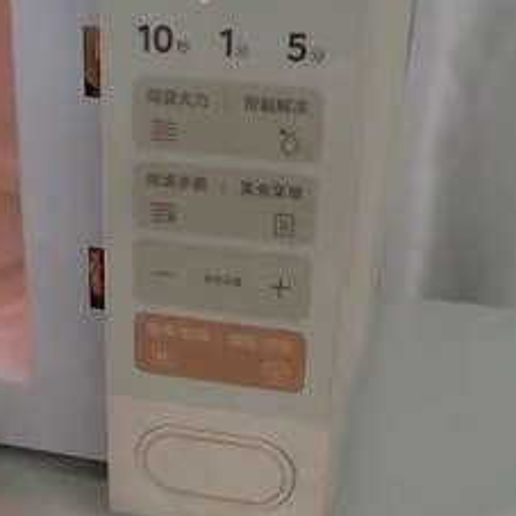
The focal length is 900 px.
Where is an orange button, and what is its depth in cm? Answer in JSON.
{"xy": [196, 348], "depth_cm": 30.2}
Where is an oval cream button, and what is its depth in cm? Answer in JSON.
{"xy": [217, 467], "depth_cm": 31.9}
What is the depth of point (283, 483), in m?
0.32
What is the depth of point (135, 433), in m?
0.32
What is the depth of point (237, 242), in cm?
28.4
